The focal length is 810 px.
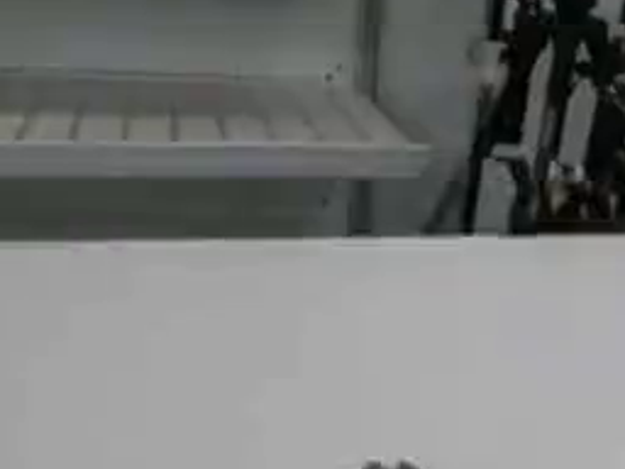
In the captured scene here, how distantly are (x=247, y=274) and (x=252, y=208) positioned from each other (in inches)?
34.00

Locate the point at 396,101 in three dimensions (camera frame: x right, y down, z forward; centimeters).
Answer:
(11.6, -18.1, 111.8)

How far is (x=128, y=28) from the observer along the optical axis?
48.25 inches

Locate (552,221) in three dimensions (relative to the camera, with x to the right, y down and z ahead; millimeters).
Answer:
(337, -18, 1121)

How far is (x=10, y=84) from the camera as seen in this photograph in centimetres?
111.6

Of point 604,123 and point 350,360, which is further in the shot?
point 604,123

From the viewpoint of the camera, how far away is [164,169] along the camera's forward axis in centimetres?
92.4

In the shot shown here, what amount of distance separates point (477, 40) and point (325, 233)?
1.804ft

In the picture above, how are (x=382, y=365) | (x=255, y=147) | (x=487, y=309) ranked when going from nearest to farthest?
1. (x=382, y=365)
2. (x=487, y=309)
3. (x=255, y=147)

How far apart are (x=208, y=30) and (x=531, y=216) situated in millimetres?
556

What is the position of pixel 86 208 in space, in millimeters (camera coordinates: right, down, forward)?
(-348, -38, 1267)

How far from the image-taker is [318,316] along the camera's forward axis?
418 mm

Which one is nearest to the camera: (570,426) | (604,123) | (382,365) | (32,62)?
(570,426)

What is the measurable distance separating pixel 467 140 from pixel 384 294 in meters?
0.481

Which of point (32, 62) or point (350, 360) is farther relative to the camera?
point (32, 62)

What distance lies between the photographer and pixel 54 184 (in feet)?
4.103

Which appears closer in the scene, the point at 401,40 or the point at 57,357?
the point at 57,357

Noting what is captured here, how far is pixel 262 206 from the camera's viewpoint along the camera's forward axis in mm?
1319

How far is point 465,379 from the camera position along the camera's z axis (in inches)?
14.41

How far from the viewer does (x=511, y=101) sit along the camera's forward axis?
1.218 metres

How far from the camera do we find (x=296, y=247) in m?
0.501

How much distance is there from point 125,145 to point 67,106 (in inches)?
7.13

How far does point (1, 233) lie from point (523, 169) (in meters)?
0.793
